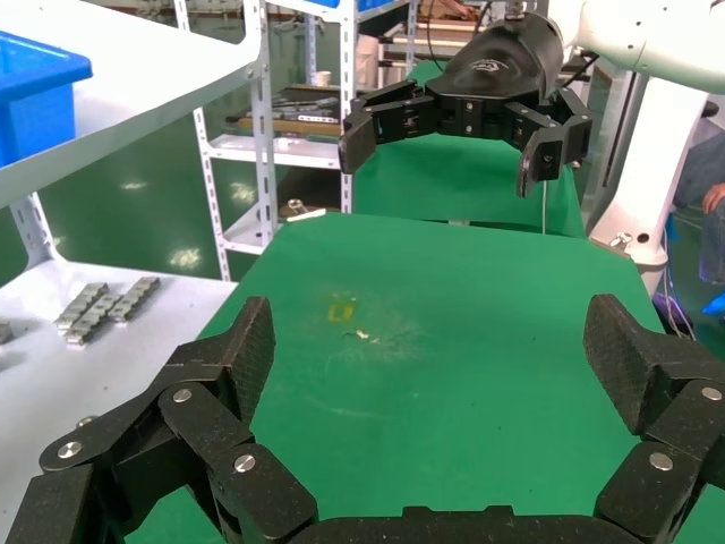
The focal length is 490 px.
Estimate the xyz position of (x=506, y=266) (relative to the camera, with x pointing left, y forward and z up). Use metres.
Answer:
(-0.222, 0.742, 0.008)

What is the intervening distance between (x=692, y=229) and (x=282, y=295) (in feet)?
9.03

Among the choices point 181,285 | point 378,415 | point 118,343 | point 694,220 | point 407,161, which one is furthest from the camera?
point 694,220

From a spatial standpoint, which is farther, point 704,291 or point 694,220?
point 694,220

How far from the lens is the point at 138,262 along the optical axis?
2.24 meters

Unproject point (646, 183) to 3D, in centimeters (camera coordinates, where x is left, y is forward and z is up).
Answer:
(-94.5, 157.8, 29.7)

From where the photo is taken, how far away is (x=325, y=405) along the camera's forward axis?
0.51 meters

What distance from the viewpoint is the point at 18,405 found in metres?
0.64

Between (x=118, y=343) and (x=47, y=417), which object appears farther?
(x=118, y=343)

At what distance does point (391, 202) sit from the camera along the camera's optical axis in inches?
53.04

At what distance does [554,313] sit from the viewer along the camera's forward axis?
64.8 cm

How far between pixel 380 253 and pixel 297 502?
690 mm

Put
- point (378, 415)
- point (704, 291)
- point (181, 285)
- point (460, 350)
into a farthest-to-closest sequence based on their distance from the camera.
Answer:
1. point (704, 291)
2. point (181, 285)
3. point (460, 350)
4. point (378, 415)

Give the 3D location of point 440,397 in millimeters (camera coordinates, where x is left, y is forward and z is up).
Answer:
(-84, 525, -135)

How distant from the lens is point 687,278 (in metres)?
2.21

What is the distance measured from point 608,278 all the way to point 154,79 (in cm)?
66.2

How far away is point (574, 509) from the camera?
41.4 centimetres

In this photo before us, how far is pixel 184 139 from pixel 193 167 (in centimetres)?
54.9

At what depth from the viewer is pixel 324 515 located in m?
0.41

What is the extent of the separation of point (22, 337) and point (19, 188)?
0.49 metres

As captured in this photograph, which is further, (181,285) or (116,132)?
(181,285)

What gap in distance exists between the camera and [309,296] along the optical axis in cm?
67.2

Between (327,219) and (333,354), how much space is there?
1.058 ft
